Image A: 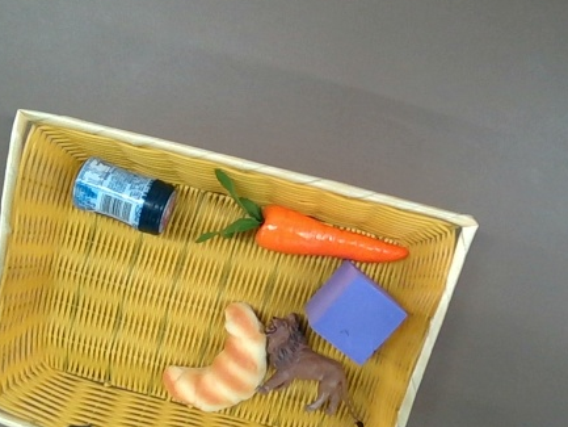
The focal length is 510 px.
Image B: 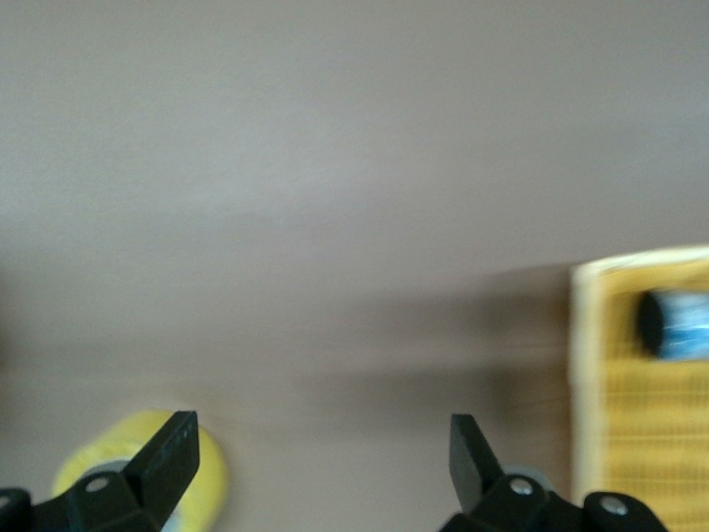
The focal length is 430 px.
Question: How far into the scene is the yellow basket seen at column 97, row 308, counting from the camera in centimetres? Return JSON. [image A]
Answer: {"value_cm": 49.2}

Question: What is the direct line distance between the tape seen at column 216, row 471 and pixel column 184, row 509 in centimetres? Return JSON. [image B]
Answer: {"value_cm": 5.1}

